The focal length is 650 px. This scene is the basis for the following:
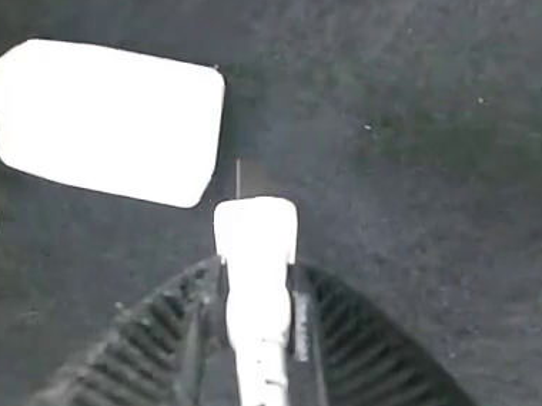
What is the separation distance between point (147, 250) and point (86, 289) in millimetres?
24

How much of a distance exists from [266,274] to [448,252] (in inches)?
2.63

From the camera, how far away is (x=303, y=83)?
15.3 centimetres

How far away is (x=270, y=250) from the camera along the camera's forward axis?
128 mm

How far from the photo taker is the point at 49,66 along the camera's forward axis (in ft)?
0.457

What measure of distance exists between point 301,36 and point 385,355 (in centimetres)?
7.8

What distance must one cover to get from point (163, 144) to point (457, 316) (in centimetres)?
9.7

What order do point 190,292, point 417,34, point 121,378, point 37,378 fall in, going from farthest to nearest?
point 37,378
point 417,34
point 190,292
point 121,378

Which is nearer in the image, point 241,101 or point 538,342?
point 241,101

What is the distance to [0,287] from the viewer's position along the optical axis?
19.1 cm

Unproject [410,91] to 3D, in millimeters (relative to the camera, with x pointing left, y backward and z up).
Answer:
(-33, -152, 26)

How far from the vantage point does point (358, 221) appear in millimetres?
170

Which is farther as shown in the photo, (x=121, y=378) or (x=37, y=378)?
(x=37, y=378)

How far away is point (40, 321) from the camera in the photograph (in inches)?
7.72

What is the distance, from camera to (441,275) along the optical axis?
0.176 m

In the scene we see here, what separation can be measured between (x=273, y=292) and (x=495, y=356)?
0.095 metres

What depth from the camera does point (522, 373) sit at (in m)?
0.191

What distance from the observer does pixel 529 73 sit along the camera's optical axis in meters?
0.147

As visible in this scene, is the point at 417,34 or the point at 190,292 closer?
the point at 190,292

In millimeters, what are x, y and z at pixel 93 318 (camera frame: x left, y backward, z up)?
(52, -194, -34)

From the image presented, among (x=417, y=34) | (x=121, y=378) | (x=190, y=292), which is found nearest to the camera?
(x=121, y=378)

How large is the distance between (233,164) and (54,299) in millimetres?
70

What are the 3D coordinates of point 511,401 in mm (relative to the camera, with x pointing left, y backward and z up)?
(-73, -196, -60)
